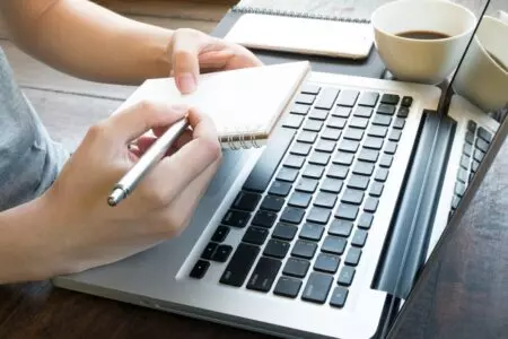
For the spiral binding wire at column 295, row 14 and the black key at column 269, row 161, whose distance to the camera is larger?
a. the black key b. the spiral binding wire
b
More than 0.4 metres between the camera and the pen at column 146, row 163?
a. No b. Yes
b
